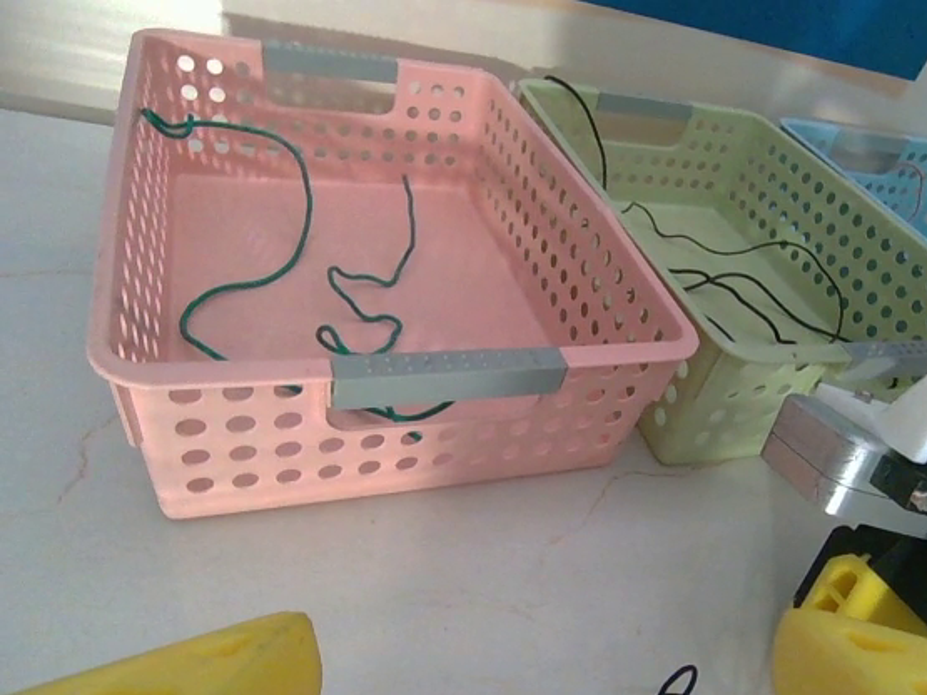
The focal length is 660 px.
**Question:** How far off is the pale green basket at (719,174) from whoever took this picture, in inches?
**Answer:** About 21.2 in

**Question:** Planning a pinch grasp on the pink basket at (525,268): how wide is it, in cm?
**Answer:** About 21.3 cm

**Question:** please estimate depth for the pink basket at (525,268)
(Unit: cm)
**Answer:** About 39.7 cm

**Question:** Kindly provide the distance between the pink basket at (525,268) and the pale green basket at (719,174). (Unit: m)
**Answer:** About 0.236 m

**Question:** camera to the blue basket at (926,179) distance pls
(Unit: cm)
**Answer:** About 59.5 cm

